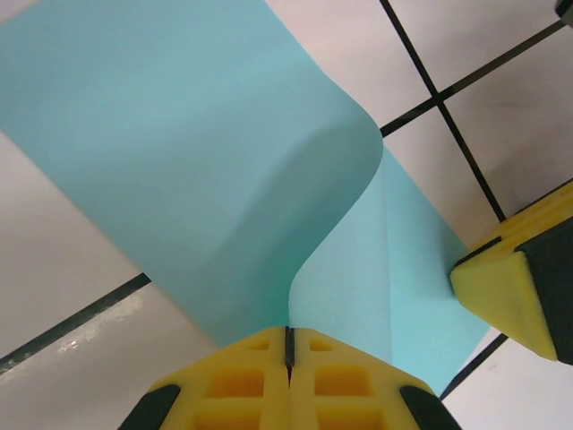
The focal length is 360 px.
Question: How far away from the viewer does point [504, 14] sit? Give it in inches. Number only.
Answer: 6.3

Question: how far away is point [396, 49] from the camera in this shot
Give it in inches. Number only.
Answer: 5.6

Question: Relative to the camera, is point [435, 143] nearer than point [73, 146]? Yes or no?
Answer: no

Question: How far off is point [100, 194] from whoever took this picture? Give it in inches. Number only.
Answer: 4.3

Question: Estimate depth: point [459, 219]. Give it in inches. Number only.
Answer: 5.8

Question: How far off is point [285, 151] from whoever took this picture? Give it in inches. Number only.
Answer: 5.0

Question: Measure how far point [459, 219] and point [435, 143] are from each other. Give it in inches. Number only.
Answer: 1.3

